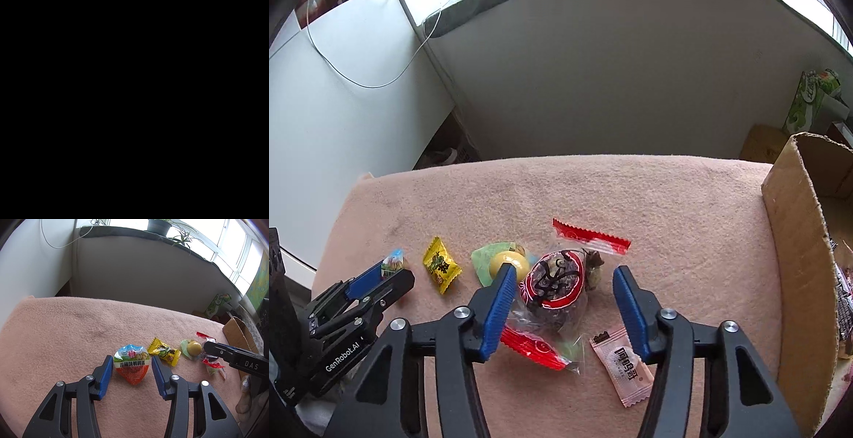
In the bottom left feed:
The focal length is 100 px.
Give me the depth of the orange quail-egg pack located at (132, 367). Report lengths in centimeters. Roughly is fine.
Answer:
11 centimeters
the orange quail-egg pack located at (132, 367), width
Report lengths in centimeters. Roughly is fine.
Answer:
4 centimeters
